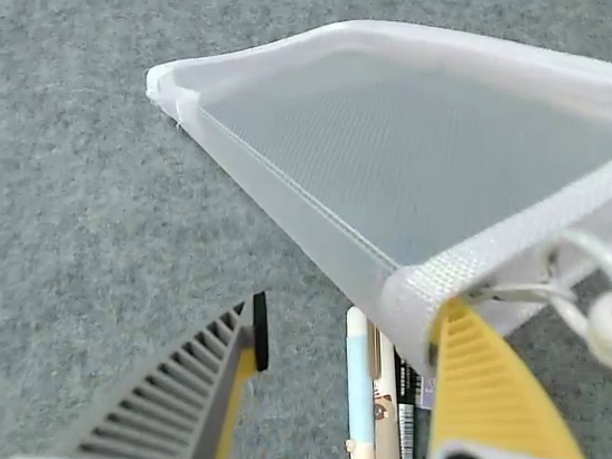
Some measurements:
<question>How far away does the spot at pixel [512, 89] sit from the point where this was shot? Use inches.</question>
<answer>The depth is 8.8 inches.</answer>
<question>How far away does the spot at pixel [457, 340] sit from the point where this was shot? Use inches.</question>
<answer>The depth is 4.0 inches.</answer>
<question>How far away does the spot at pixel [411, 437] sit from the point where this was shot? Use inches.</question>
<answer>The depth is 9.3 inches.</answer>
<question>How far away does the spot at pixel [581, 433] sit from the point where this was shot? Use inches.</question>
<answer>The depth is 9.9 inches.</answer>
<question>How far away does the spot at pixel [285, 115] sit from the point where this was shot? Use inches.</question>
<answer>The depth is 9.2 inches.</answer>
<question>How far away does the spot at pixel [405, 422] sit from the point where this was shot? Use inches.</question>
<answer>The depth is 9.4 inches.</answer>
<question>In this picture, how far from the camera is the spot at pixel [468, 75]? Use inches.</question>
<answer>Estimated at 9.4 inches.</answer>
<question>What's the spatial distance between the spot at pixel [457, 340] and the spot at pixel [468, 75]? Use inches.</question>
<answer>I'd say 6.7 inches.</answer>
